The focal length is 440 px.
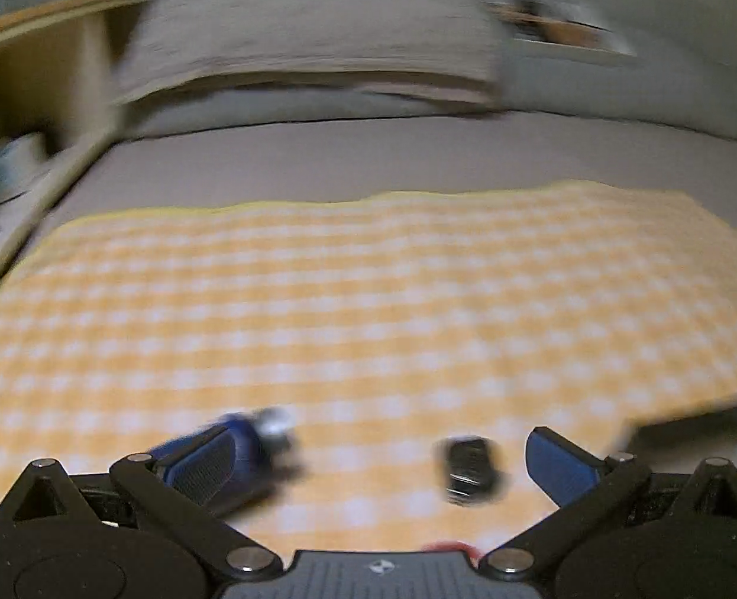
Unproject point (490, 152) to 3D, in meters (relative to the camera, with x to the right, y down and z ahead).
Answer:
(0.197, -0.244, 0.678)

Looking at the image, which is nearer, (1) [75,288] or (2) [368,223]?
(1) [75,288]

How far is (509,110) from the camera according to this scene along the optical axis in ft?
2.768

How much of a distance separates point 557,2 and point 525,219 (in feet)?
2.720

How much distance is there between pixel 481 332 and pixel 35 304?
1.473ft

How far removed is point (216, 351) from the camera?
13.68 inches

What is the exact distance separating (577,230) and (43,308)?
60.5 cm

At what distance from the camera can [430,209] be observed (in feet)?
1.703

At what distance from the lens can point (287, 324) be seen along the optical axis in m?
0.377

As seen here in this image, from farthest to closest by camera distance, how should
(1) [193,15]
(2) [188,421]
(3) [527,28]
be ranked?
1. (3) [527,28]
2. (1) [193,15]
3. (2) [188,421]

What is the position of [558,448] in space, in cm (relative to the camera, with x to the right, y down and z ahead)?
(5.3, 4.1, 11.1)

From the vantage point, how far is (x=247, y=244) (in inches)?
18.30

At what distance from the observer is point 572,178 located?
0.611 metres

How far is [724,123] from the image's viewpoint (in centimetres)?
83.9

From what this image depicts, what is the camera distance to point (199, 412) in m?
0.299

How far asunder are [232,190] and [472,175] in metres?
0.337

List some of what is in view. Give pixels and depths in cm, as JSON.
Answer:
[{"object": "box", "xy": [707, 417], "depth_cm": 22.0}, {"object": "blue bottle", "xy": [252, 440], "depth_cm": 23.3}]

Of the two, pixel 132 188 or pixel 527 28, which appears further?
pixel 527 28
